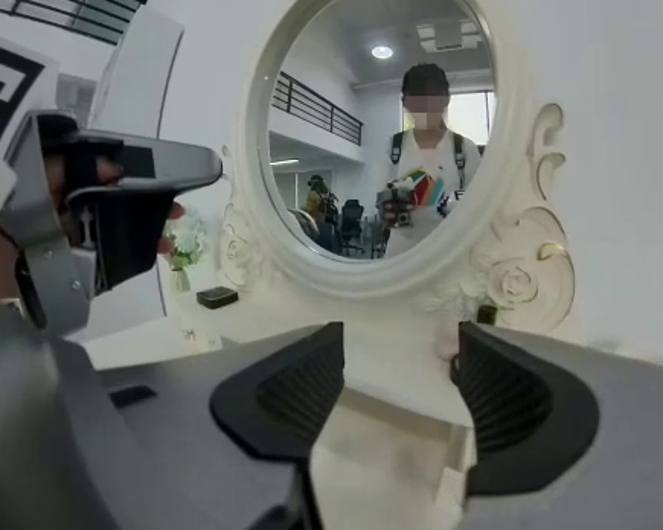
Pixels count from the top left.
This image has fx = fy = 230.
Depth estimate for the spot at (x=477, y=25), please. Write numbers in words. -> Seventeen centimetres
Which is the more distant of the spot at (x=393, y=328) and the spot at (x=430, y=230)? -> The spot at (x=393, y=328)
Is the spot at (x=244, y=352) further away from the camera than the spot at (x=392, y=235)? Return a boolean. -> False
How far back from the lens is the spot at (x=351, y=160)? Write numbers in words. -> Thirty-six centimetres
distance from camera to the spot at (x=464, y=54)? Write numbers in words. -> Twenty-one centimetres
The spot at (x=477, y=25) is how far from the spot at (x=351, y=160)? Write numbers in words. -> Thirty centimetres
